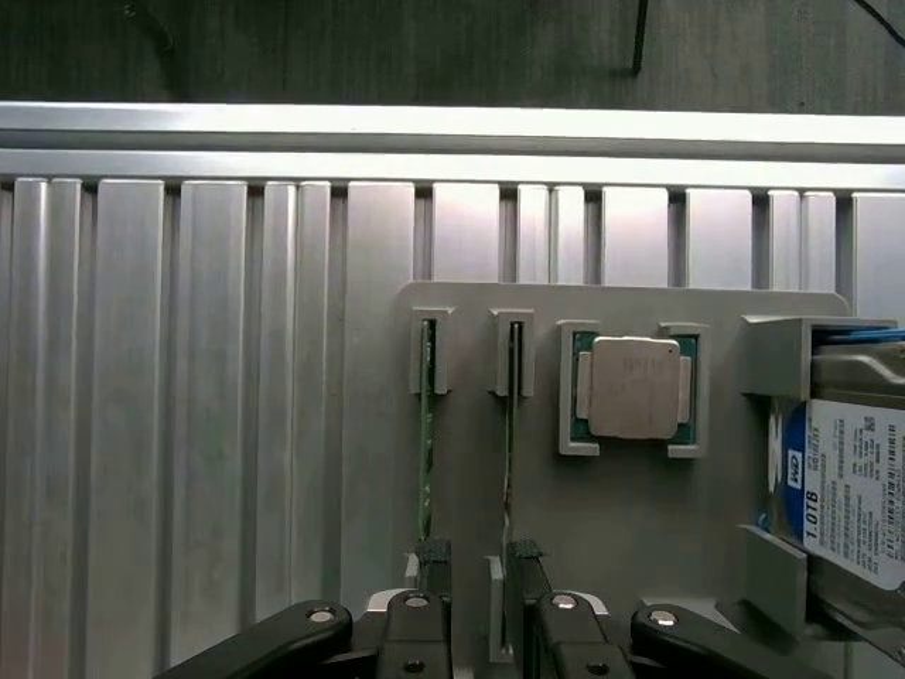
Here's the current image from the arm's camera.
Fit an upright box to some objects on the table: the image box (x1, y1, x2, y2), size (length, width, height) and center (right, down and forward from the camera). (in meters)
gray plastic holder: [738, 525, 807, 639], [0.033, 0.009, 0.043], [0.133, 0.100, 0.235] m

